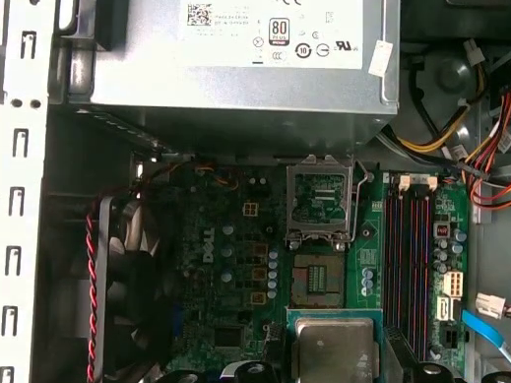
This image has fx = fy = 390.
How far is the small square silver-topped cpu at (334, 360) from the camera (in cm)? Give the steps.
Physical size ≈ 3.0 cm
Edges: (297, 360), (376, 360)
Size in pixels = 376 − 297 = 79 px
Distance from the camera = focal length × physical size / size in pixels = 390 × 3.0 / 79 = 14.8 cm
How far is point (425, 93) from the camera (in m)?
0.320
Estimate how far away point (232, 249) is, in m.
0.299
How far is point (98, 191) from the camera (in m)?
0.215
